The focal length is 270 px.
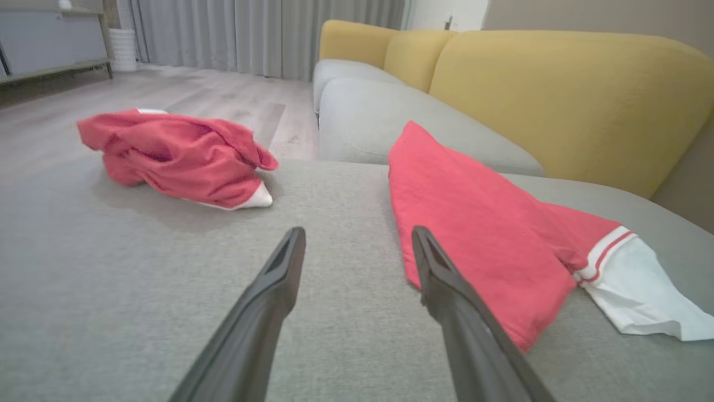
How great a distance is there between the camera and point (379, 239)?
257 mm

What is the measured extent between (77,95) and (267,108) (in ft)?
4.086

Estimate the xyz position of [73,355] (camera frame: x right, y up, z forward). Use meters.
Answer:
(-0.159, -0.080, 0.142)

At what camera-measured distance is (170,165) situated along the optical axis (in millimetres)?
225

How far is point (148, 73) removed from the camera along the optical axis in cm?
258.8

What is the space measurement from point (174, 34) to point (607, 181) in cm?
403.8

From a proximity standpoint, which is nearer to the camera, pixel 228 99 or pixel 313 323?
pixel 313 323

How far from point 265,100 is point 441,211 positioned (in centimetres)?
240.3

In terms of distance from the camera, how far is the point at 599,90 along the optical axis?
0.630 metres

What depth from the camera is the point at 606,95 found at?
61.8 cm

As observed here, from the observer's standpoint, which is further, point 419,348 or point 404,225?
point 404,225

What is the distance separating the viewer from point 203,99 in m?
2.053

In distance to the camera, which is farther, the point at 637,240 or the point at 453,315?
the point at 637,240

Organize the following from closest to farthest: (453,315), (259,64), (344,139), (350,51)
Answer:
(453,315) < (344,139) < (350,51) < (259,64)

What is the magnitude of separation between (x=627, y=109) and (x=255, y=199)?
817 mm

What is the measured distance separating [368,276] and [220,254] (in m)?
0.120

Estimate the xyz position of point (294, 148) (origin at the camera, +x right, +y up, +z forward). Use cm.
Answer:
(-33.7, 35.3, 147.0)

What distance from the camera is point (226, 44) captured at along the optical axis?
3.099m

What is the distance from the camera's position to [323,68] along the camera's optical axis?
6.431 ft

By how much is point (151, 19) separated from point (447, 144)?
383.5 cm

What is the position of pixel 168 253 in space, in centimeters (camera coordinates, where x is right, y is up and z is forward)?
(-14.8, -3.1, 21.0)

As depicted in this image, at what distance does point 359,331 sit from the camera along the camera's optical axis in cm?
17.9

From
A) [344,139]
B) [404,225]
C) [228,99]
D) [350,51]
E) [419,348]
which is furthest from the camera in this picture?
[350,51]
